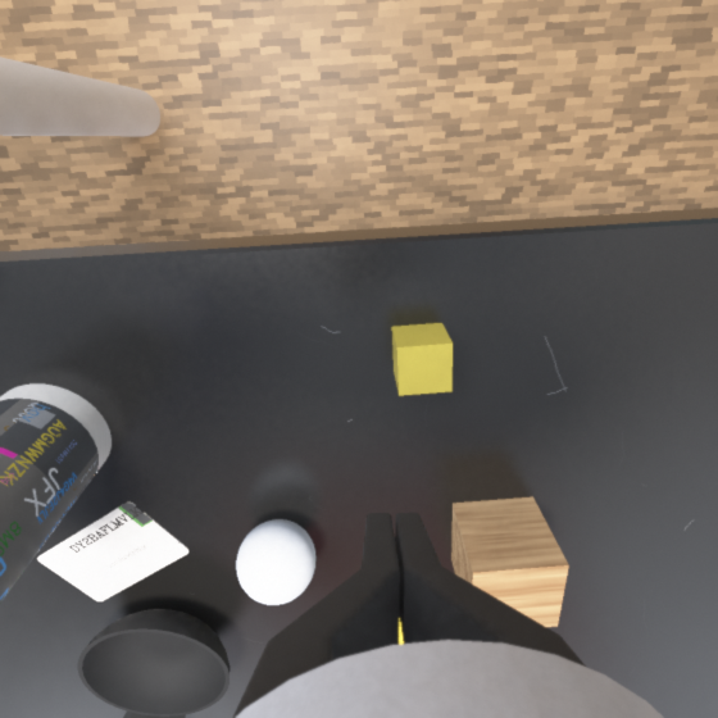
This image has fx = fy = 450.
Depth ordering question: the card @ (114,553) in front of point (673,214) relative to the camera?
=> no
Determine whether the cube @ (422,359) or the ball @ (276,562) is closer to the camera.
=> the cube
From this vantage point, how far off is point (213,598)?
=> 32.1 cm
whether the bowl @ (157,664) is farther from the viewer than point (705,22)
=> no
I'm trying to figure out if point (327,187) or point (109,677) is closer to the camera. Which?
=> point (109,677)
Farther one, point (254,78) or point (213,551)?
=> point (254,78)
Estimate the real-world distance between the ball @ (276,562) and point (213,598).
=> 10.6 cm
